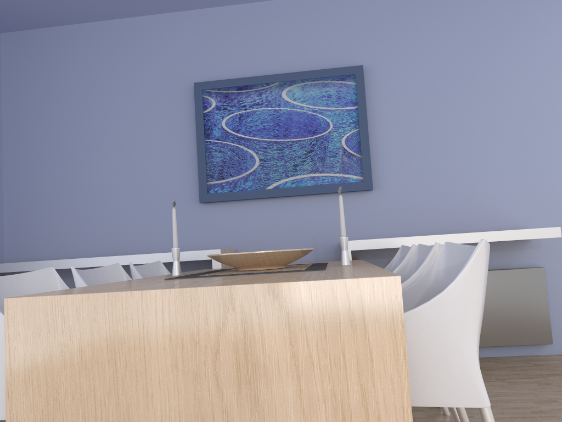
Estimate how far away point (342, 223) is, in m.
2.112
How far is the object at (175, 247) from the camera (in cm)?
221.9
